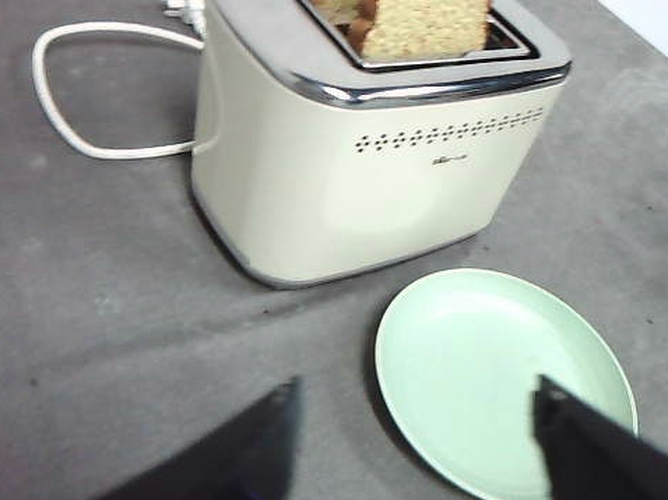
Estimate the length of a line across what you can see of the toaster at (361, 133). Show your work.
Physical size ≈ 24.5 cm
Opposite edges: (197, 115), (527, 152)
Size in the image = √((527 − 197)² + (152 − 115)²) = 332 px
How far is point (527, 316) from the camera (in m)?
0.521
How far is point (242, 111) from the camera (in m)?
0.386
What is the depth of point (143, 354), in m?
0.405
